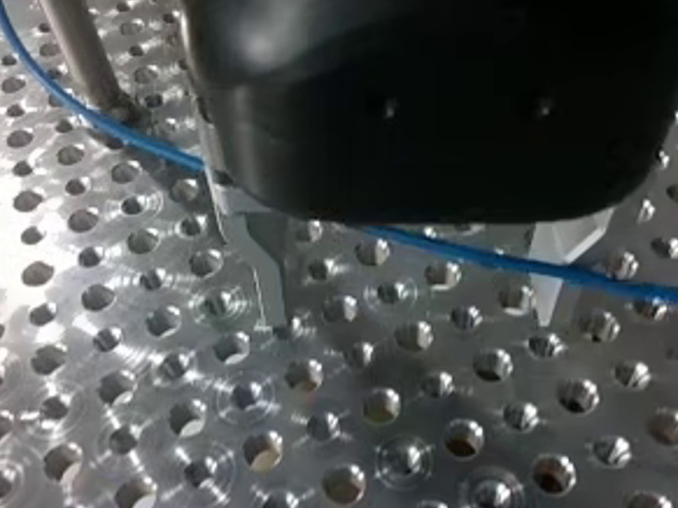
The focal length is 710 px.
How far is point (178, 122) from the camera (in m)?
0.22
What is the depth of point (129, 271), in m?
0.19
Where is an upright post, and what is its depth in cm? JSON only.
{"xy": [80, 47], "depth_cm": 20.1}
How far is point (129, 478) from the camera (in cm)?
15.8
